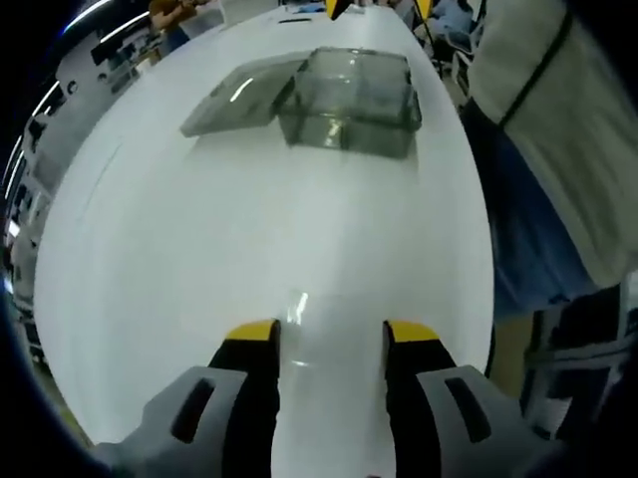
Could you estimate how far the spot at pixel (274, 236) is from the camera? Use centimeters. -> 15.0 centimeters.
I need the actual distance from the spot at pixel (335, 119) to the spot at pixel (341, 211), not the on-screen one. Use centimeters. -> 7.1 centimeters.
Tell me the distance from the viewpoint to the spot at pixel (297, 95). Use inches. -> 7.0 inches.
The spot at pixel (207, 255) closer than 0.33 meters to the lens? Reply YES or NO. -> YES.
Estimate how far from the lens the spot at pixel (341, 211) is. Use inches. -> 6.2 inches.
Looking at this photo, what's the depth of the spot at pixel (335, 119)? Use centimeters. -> 14.3 centimeters.
